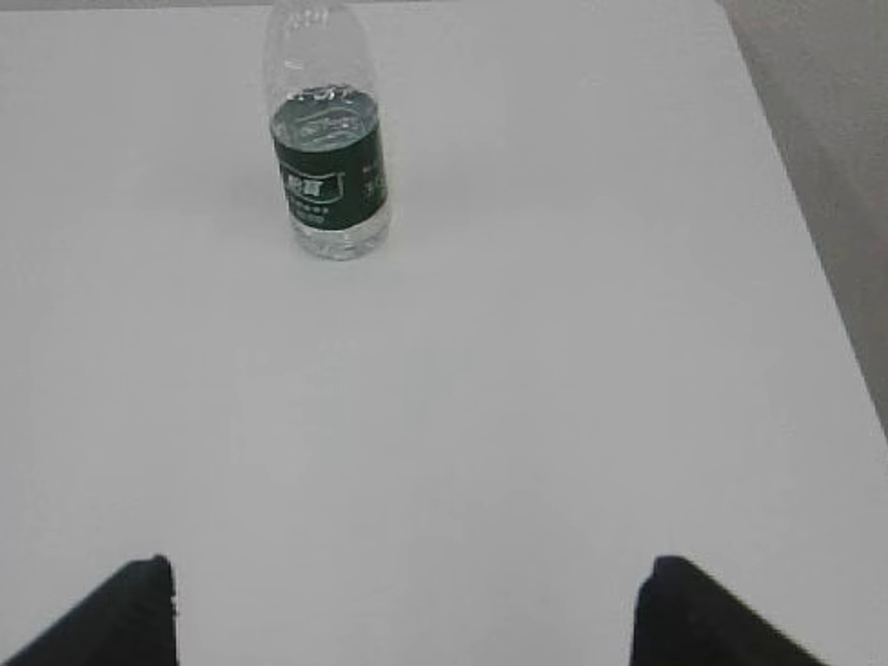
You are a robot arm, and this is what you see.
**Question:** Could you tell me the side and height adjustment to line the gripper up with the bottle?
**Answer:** left: 3.1 centimetres; up: 3.9 centimetres

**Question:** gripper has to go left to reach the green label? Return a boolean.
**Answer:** true

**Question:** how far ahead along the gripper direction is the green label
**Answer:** 38.0 centimetres

